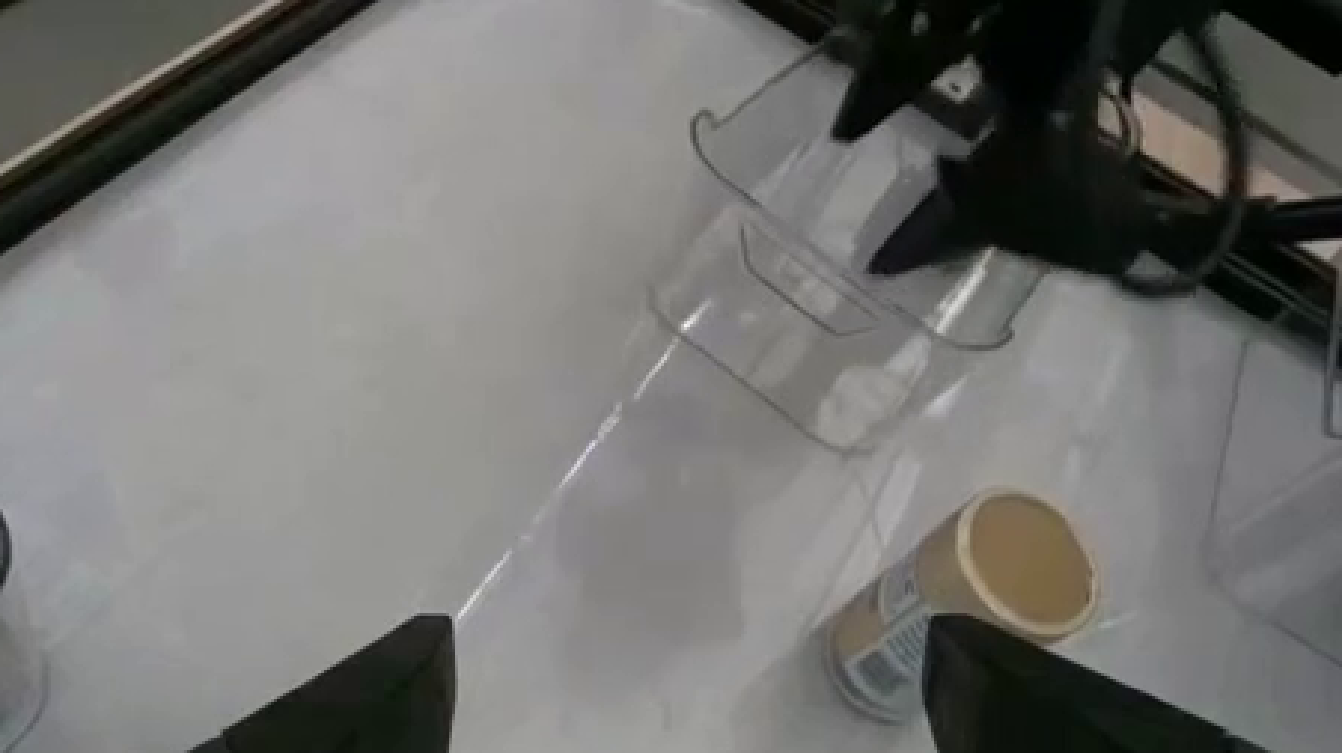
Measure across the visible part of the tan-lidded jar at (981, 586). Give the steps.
Real size ≈ 11.8 cm
Endpoints: (827, 666), (1078, 536)
Apparent size = sqrt((1078 - 827)^2 + (666 - 536)^2) = 283 px
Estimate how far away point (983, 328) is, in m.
0.570
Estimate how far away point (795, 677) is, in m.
0.425
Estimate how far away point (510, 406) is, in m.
0.457
